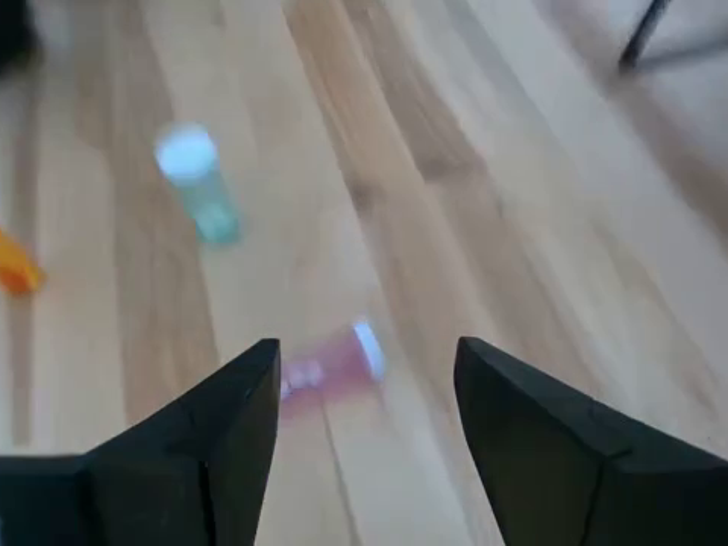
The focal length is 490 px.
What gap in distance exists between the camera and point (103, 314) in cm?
24.1

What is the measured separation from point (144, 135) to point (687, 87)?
0.344m

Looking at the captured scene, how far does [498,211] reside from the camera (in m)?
0.277

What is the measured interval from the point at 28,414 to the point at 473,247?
0.234m

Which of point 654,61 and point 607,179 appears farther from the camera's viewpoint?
point 654,61

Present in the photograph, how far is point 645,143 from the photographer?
302 millimetres

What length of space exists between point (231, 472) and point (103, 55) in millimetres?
364

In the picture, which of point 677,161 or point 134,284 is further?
point 677,161

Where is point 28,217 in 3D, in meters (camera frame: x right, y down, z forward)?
(-0.195, -0.032, 0.267)

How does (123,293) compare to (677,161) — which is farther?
(677,161)

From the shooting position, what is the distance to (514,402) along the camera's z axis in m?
0.080

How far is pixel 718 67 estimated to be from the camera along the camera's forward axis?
33.4cm

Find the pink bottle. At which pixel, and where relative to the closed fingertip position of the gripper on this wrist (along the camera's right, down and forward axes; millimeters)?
(332, 364), offset (-17, 25, 123)

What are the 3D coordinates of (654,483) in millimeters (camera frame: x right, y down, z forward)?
(30, 22, 53)

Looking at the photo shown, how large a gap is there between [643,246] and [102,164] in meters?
0.311

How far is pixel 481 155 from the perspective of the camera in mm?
295

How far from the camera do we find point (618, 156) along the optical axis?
29.7 centimetres

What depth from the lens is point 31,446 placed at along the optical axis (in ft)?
0.684
